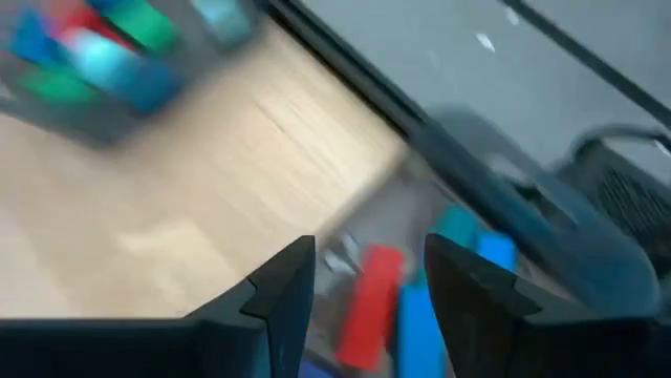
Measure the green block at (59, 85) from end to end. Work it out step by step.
Physical span ≈ 4.6 cm
Opposite edges: (22, 85), (87, 85)
Span in the image = 87 - 22 = 65 px
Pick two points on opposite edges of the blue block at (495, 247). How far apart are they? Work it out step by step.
Physical span ≈ 2.6 cm
Opposite edges: (479, 240), (516, 256)
Span in the image = √((516 - 479)² + (256 - 240)²) = 40 px
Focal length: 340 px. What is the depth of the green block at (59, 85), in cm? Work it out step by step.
Depth = focal length × physical span / span in the image = 340 × 4.6 / 65 = 24.1 cm
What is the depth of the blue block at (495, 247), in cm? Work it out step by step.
Depth = focal length × physical span / span in the image = 340 × 2.6 / 40 = 22.1 cm
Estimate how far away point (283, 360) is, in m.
0.071
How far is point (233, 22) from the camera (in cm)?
26.0
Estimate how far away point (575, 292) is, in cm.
22.3
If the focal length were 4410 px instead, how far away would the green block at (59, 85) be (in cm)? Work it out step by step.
Depth = focal length × physical span / span in the image = 4410 × 4.6 / 65 = 312.1 cm
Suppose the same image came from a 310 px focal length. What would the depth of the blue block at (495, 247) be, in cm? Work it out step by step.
Depth = focal length × physical span / span in the image = 310 × 2.6 / 40 = 20.1 cm
